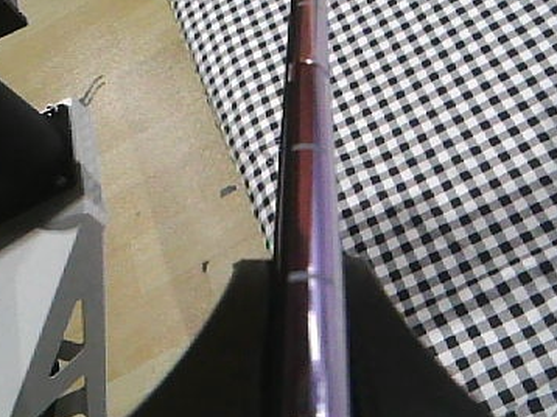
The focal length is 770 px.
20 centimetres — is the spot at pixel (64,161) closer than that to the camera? No
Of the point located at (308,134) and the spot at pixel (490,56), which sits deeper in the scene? Of the two, the point located at (308,134) and the spot at pixel (490,56), the farther is the spot at pixel (490,56).
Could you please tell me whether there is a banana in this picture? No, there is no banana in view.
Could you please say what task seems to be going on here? It isn't clear from this one picture, but the camera may be moving over a checked cloth, perhaps to handle something.
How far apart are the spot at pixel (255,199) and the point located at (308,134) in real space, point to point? The segment joining the spot at pixel (255,199) and the point located at (308,134) has a length of 71.6 centimetres.
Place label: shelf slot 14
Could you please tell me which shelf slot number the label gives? Slot 14
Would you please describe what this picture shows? A long, shiny, dark reddish and purple rod-like object with lighter bands extends up the middle of the view, over a black-and-white checked cloth and a light brown surface, with dark and pale grey parts at the left edge.
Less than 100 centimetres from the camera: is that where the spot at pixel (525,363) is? Yes
